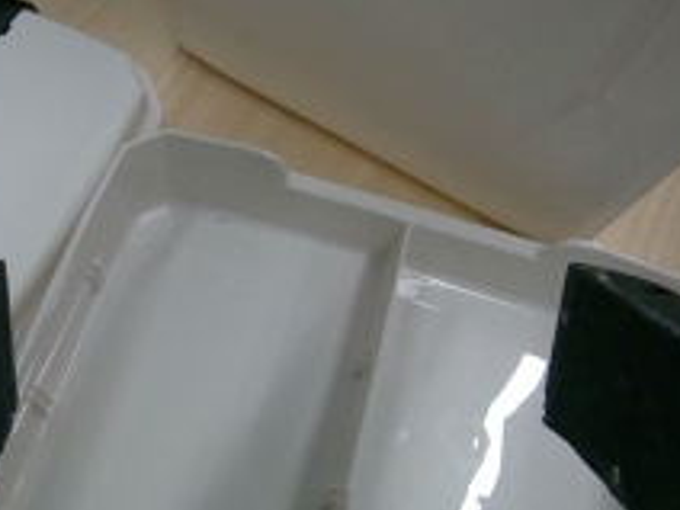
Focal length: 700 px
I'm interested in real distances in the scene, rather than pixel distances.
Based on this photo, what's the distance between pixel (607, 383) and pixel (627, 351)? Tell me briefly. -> About 6 mm.
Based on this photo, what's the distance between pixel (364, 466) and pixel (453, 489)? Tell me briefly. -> About 25 mm.
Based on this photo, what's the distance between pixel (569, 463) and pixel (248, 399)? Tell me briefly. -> About 92 mm.
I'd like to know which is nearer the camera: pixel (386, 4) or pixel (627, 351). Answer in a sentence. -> Pixel (627, 351) is nearer.
